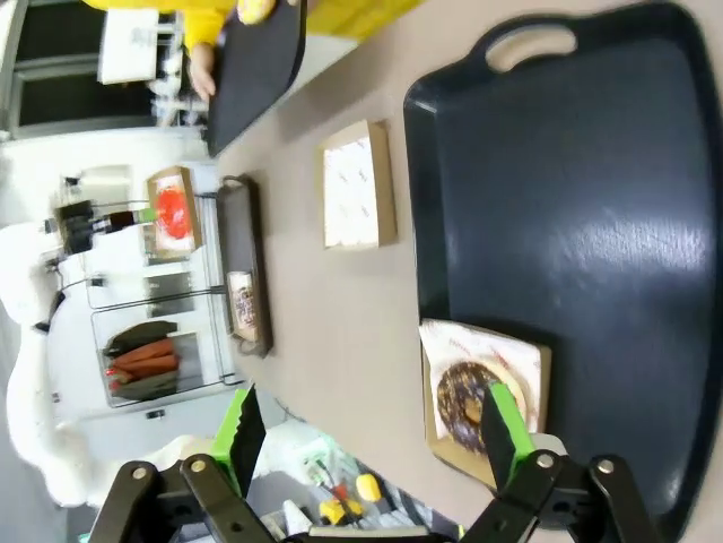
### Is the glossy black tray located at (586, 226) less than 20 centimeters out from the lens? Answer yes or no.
No.

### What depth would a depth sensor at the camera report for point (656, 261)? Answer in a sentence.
The scene depth at point (656, 261) is 22.9 centimeters.

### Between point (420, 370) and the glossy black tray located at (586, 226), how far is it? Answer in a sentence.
The distance separating the glossy black tray located at (586, 226) and point (420, 370) is roughly 26.1 centimeters.

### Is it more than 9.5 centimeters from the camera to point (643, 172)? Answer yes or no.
Yes.

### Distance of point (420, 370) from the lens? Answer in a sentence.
The photo places point (420, 370) at a depth of 46.5 centimeters.

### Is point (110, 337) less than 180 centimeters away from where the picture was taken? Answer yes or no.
No.

